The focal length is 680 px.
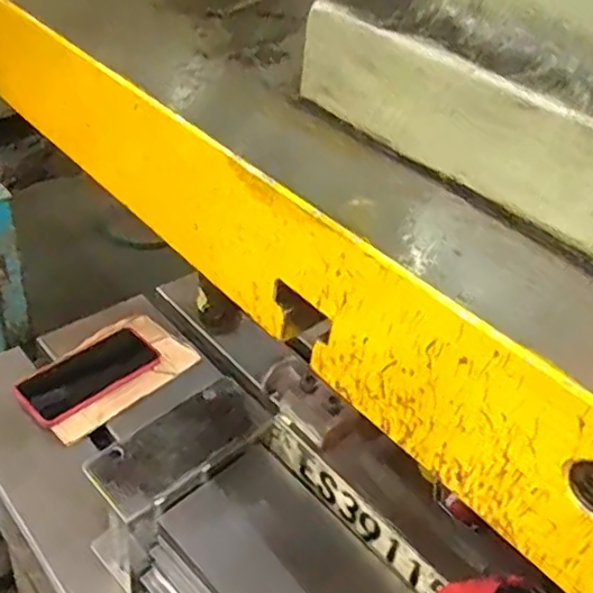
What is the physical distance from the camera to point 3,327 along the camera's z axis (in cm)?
115.9

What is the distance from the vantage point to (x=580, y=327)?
260 mm

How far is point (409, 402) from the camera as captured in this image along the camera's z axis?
11.97 inches

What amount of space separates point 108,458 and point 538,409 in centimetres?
42.8

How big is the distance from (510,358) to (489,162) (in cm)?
10.5

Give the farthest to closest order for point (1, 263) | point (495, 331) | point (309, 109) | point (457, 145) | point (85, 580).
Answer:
1. point (1, 263)
2. point (85, 580)
3. point (309, 109)
4. point (457, 145)
5. point (495, 331)

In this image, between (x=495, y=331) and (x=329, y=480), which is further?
(x=329, y=480)

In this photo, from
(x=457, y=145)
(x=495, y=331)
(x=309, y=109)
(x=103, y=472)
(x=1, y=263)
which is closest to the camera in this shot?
(x=495, y=331)

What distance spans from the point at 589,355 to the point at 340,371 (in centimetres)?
12.0

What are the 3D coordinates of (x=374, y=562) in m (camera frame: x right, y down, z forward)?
(0.066, 0.225, 0.589)

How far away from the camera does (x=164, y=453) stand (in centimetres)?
60.7

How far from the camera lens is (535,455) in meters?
0.259

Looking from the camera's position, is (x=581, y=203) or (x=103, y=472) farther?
(x=103, y=472)

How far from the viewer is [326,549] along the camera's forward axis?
59.6cm

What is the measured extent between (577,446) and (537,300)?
0.187 feet

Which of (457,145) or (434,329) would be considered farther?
(457,145)

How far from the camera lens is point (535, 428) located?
0.838 ft

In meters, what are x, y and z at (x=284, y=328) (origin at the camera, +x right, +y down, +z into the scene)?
(-0.006, 0.017, 0.359)

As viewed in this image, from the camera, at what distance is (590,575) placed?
0.861 feet

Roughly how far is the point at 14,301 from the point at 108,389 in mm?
419

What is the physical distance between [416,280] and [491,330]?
3.5 cm

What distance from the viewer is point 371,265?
290 millimetres

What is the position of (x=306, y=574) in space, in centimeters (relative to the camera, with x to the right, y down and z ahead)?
(0.8, 23.8, 59.2)
